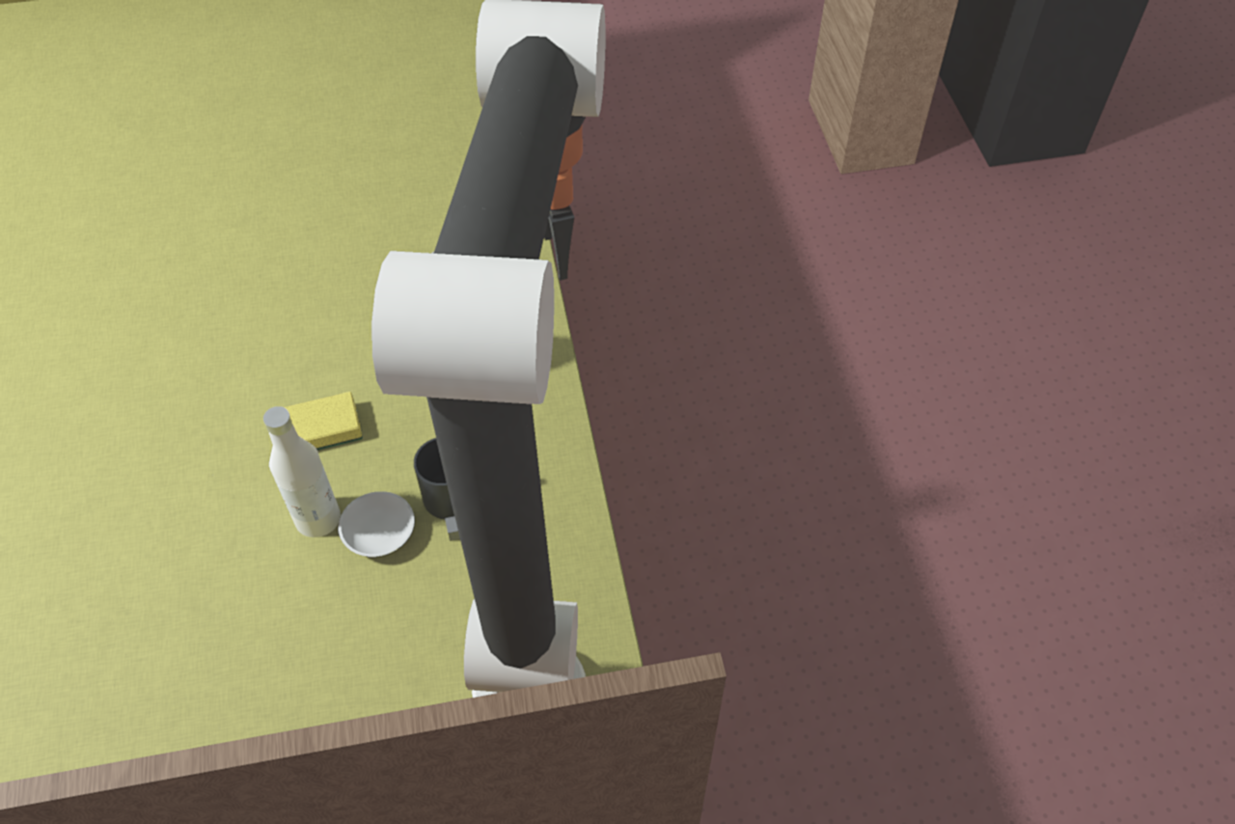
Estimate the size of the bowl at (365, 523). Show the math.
True size ≈ 9.6 cm
Endpoints: (339, 523), (413, 523)
Size in pixels = 413 - 339 = 74 px
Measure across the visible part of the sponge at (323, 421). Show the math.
True size ≈ 7.0 cm
Endpoints: (318, 400), (329, 447)
Size in pixels = √((329 - 318)² + (447 - 400)²) = 48 px
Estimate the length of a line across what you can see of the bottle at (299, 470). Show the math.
True size ≈ 5.7 cm
Endpoints: (276, 481), (320, 461)
Size in pixels = √((320 - 276)² + (481 - 461)²) = 48 px
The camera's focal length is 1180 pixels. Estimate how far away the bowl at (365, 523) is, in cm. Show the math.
Depth = focal length · true size / size in pixels = 1180 · 9.6 / 74 = 153.1 cm
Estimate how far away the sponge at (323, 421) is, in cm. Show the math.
Depth = focal length · true size / size in pixels = 1180 · 7.0 / 48 = 172.1 cm
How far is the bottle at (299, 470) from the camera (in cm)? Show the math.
Depth = focal length · true size / size in pixels = 1180 · 5.7 / 48 = 140.1 cm
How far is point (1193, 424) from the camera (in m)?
2.453
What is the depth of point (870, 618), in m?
2.198
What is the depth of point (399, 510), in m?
1.558
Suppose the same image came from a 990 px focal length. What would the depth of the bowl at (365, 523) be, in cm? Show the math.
Depth = focal length · true size / size in pixels = 990 · 9.6 / 74 = 128.4 cm
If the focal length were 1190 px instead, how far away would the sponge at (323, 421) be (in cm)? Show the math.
Depth = focal length · true size / size in pixels = 1190 · 7.0 / 48 = 173.5 cm
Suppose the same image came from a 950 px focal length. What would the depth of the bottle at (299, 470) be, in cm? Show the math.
Depth = focal length · true size / size in pixels = 950 · 5.7 / 48 = 112.8 cm
